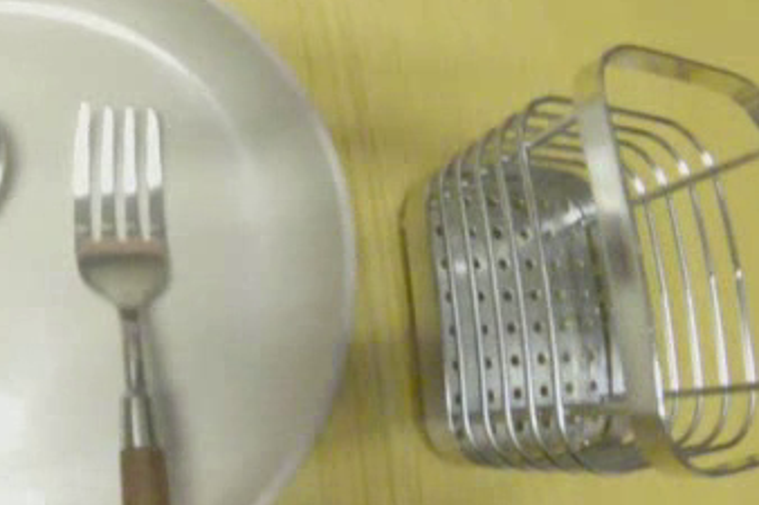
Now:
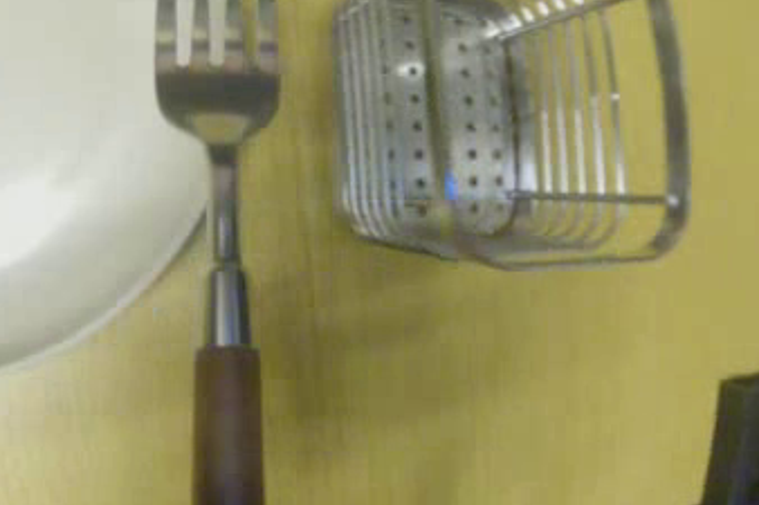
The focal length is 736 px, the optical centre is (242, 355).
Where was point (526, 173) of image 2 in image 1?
[610, 365]
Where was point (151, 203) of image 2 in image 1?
[226, 406]
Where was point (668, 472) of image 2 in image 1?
out of view
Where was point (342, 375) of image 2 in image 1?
out of view
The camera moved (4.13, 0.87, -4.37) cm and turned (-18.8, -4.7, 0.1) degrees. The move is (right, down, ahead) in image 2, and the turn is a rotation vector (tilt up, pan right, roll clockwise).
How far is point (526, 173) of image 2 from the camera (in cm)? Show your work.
Same point in image 1: (610, 365)
Lens distortion: too large to triangulate
Depth ≈ 26.2 cm
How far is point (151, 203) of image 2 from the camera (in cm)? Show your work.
Same point in image 1: (226, 406)
Lens distortion: too large to triangulate
Depth ≈ 23.3 cm
